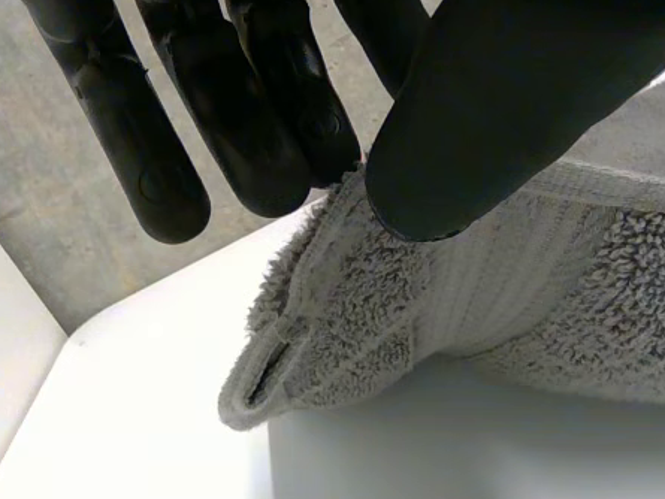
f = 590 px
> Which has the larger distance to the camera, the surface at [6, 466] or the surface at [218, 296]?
Looks like the surface at [218, 296].
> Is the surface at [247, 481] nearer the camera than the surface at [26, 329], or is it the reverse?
The surface at [247, 481], I think.
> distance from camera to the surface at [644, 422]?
I'd estimate 8.7 inches.
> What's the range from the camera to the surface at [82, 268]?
It's about 25.1 inches away.
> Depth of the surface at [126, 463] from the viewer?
Estimated at 14.2 inches.
